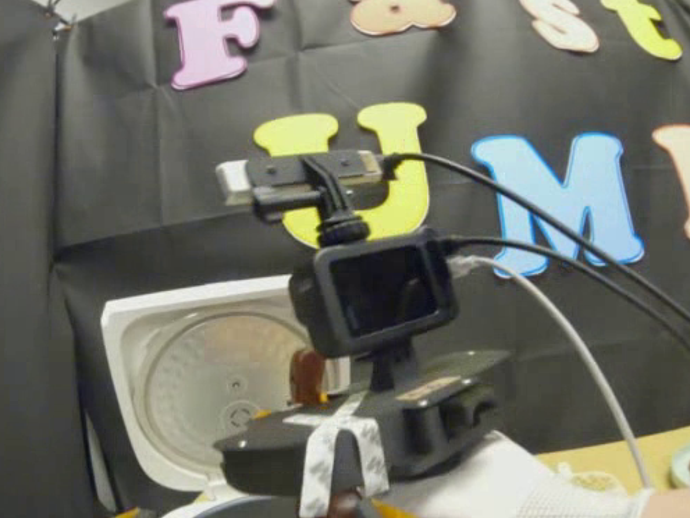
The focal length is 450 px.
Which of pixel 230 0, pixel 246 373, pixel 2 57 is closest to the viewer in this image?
pixel 246 373

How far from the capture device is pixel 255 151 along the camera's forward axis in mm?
953

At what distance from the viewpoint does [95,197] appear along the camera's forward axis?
94.7 cm

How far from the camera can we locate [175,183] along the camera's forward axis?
37.35 inches

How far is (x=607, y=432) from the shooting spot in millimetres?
841

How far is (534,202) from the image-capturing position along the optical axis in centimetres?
89.7

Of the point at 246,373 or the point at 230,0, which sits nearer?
the point at 246,373

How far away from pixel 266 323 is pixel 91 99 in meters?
0.97

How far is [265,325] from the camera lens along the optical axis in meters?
0.45

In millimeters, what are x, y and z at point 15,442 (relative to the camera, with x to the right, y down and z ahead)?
(-658, 416, 646)

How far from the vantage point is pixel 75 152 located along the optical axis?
96.2 cm

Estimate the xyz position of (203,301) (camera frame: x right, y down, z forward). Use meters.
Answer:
(-0.137, 0.046, 0.415)

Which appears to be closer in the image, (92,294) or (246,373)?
(246,373)

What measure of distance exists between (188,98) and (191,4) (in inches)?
14.76

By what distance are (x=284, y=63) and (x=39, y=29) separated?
771mm

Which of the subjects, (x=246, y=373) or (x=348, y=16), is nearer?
(x=246, y=373)

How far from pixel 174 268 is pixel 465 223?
2.074ft

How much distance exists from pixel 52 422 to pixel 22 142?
77.3cm

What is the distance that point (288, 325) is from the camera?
46.5cm

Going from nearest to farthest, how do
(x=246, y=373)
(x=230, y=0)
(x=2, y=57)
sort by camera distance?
(x=246, y=373) → (x=2, y=57) → (x=230, y=0)

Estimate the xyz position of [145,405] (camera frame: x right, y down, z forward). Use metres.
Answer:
(-0.207, 0.175, 0.410)

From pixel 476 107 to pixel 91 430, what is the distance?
1272 mm

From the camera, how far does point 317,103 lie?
0.96m
